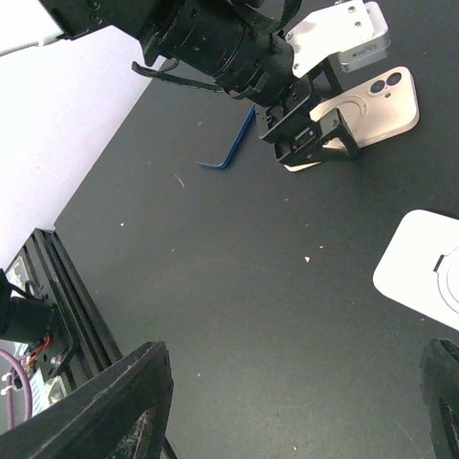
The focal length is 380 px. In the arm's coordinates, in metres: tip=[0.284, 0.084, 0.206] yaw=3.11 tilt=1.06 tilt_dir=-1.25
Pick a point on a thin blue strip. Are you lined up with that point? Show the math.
Thin blue strip: pixel (237, 142)
Spot straight below the gripper: (454, 408)
Error right in the picture: about -0.208 m
Error up in the picture: about 0.328 m
Picture right, in the arm's axes = (cos(yaw), sin(yaw)) = (cos(3.11), sin(3.11)) = (-1.000, 0.032)
Picture up, in the arm's axes = (-sin(yaw), cos(yaw)) = (-0.032, -1.000)
Move = error right * picture right + error up * picture up = -0.208 * (-1.000, 0.032) + 0.328 * (-0.032, -1.000) = (0.198, -0.335) m
Goal = tip + move = (0.284, 0.084) + (0.198, -0.335) = (0.482, -0.251) m
Length of the move = sqrt(0.198^2 + (-0.335)^2) = 0.389 m
Lined up (within 0.02 m)? 0.389 >= 0.02, so no
